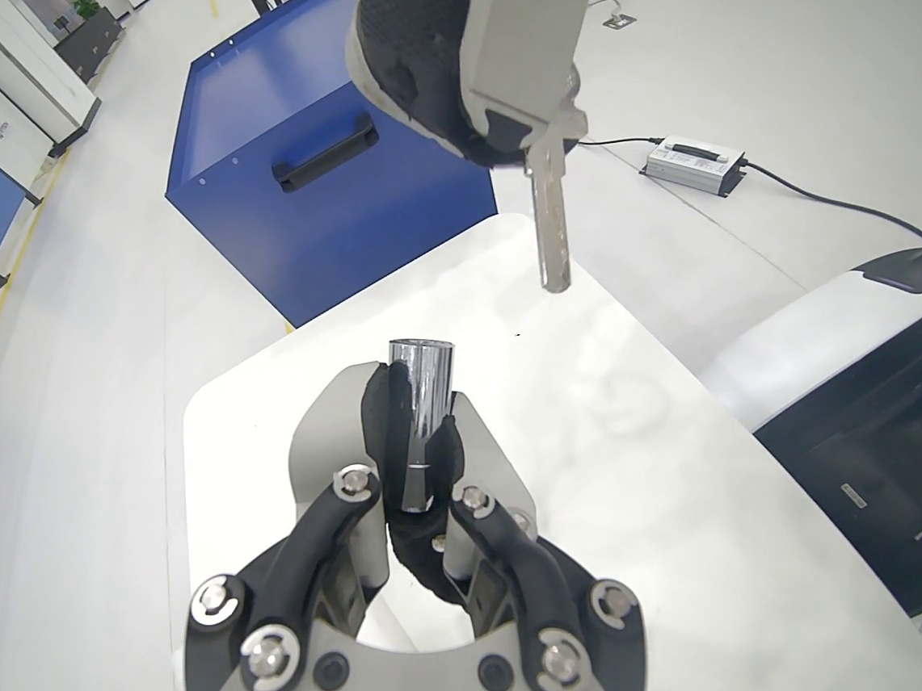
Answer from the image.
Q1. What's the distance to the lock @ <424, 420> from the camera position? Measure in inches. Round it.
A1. approx. 4 in

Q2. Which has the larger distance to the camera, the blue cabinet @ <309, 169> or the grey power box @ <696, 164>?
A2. the grey power box

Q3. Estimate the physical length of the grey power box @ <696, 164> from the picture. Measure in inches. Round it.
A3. approx. 11 in

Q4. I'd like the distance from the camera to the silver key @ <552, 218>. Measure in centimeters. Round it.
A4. approx. 9 cm

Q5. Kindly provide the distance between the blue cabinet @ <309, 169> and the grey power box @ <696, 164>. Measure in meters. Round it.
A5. approx. 1.30 m

